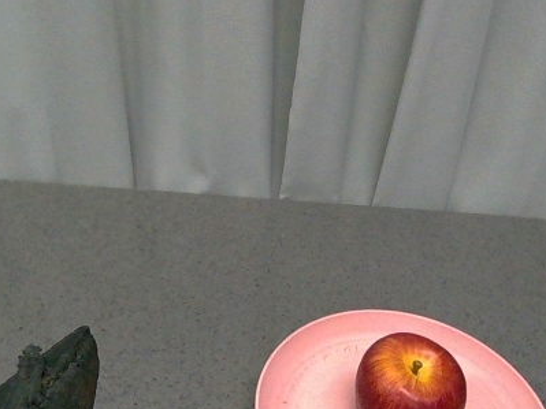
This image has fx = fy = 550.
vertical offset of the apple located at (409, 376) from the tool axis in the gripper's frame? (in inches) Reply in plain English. In the tool frame, the vertical correction needed to align with the apple located at (409, 376) is 8.0 in down.
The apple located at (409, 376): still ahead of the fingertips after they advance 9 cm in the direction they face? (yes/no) yes
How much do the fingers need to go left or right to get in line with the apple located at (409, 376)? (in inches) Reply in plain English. The off-center distance of the apple located at (409, 376) from the gripper centerline is 3.5 in right.
